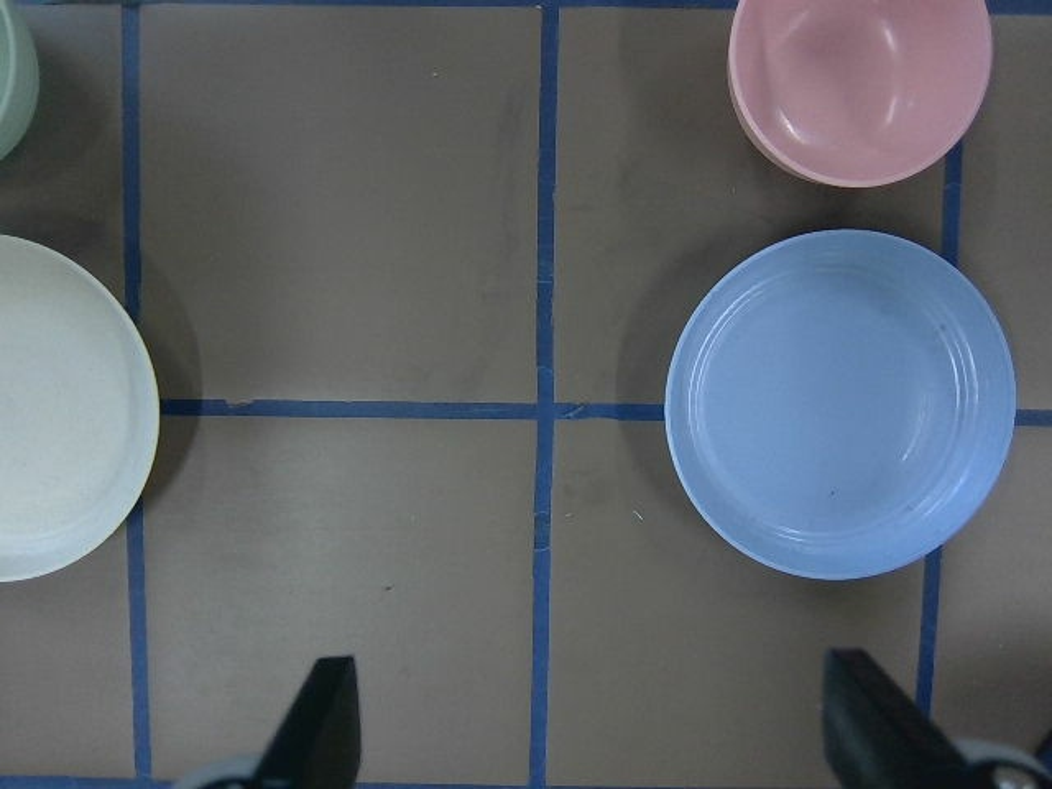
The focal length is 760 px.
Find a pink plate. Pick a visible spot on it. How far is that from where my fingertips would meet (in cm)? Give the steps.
Where the fingertips would meet: at (585, 669), depth ≈ 16.0 cm
Pink plate: at (857, 91), depth ≈ 44.0 cm
Ahead = object depth - fingertip depth = 44.0 - 16.0 = 28.0 cm
Right of the fingertips ≈ 17.7 cm
Down from the fingertips ≈ -23.3 cm
Distance = sqrt(ahead^2 + right^2 + down^2) = sqrt(28.0^2 + 17.7^2 + (-23.3)^2) = 40.5 cm
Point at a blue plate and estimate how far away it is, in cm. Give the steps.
Position in the image: (842, 390)
Edges: (666, 404), (1015, 404)
Apparent size = 1015 - 666 = 349 px
Physical size ≈ 19.9 cm
Distance = focal length * physical size / apparent size = 760 * 19.9 / 349 = 43.3 cm
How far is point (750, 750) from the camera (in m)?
0.475
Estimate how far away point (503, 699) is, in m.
0.473
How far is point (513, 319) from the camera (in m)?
0.456
